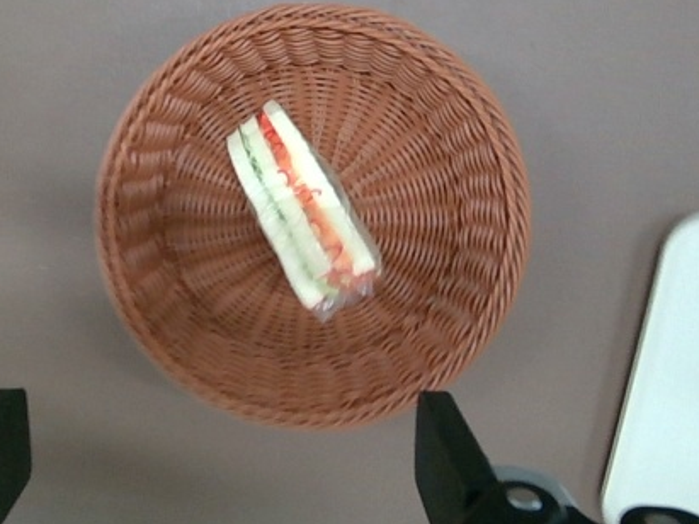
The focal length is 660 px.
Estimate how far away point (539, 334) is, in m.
0.512
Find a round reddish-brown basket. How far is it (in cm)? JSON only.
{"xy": [410, 128], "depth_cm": 47.7}
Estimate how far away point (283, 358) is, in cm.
50.2
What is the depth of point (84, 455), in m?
0.532
